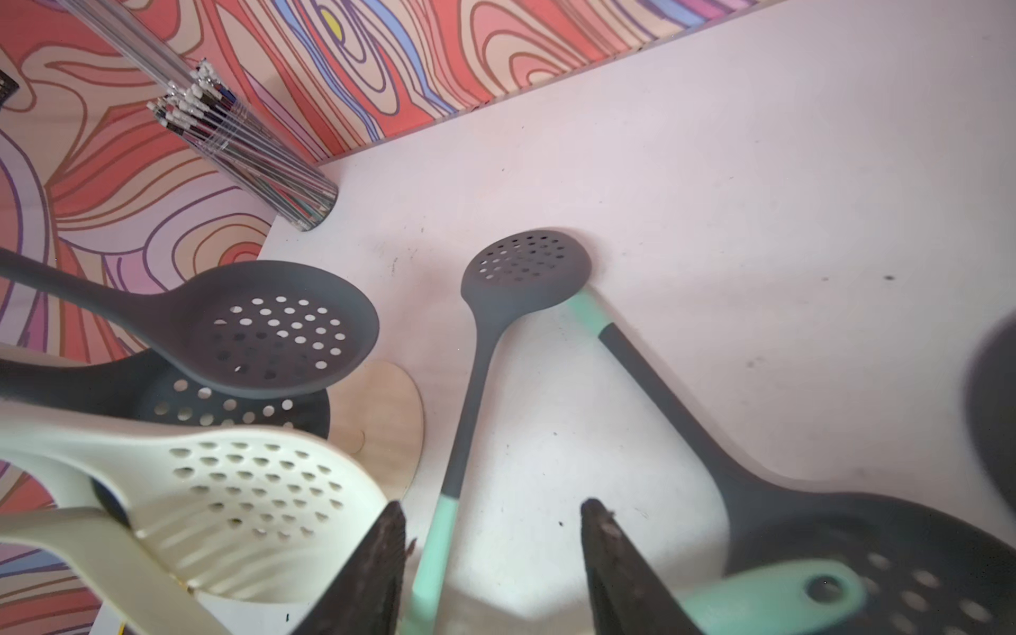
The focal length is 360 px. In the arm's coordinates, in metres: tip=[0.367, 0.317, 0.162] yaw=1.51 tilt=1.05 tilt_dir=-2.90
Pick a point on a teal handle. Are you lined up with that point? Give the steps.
Teal handle: at (756, 602)
Going straight down, the gripper lands at: (607, 527)
Gap right in the picture: about 0.066 m
Gap up in the picture: about -0.025 m
Picture right, in the arm's axes = (cos(yaw), sin(yaw)) = (cos(1.51), sin(1.51)) = (0.061, 0.998)
Picture up, in the arm's axes = (-sin(yaw), cos(yaw)) = (-0.998, 0.061)
Move = gap right * picture right + gap up * picture up = 0.066 * (0.061, 0.998) + (-0.025) * (-0.998, 0.061) = (0.029, 0.064) m
Target = tip + move = (0.367, 0.317) + (0.029, 0.064) = (0.396, 0.381) m
Distance to move = sqrt(0.029^2 + 0.064^2) = 0.070 m
Lined up (within 0.02 m)? 0.070 >= 0.02, so no
